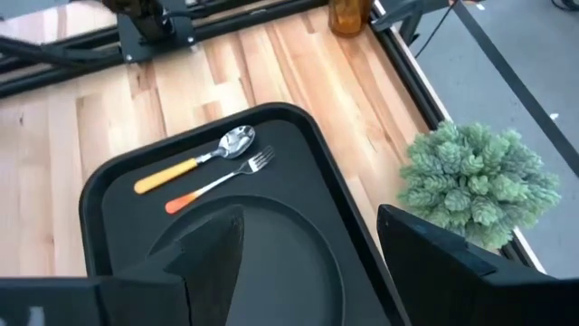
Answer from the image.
Question: If you nudge a selection box from the orange handle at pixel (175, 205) to the plant on this image using arrow keys, do you press left or right?
Answer: right

Question: A tray lid slides in from the camera's right side. Which is hidden first: the orange handle or the plant?
Answer: the plant

Question: Suppose scene points in front of the lens get negative z values. Which object's z is the minimum of the two, the plant or the orange handle?
Answer: the orange handle

